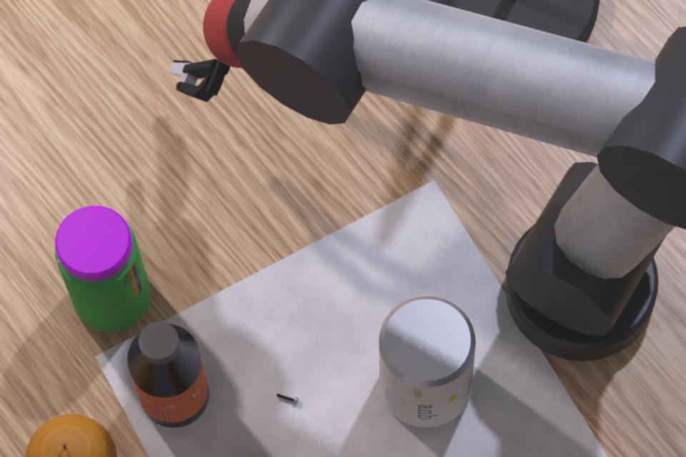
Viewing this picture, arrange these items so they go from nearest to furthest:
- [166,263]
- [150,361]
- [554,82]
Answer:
[554,82], [150,361], [166,263]

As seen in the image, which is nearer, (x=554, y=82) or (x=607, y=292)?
(x=554, y=82)

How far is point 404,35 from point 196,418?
1.416 feet

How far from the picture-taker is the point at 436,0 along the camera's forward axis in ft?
6.243

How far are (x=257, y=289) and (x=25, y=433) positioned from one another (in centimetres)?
22.1

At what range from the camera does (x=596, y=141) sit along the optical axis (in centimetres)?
145.7

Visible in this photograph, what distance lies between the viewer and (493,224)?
184.1 centimetres

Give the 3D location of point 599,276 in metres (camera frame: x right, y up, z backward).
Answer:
(0.194, -0.036, -1.674)

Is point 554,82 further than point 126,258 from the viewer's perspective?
No

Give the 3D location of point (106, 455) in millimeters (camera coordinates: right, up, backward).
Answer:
(-183, -176, -1718)

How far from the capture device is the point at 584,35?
6.200 feet

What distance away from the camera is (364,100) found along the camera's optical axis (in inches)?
74.32

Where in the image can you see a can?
(426, 361)

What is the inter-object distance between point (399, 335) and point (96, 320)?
261 millimetres

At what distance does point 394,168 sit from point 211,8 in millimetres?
264

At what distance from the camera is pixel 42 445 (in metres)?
1.711

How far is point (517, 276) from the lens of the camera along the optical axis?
5.625 ft

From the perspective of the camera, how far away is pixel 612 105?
4.732ft
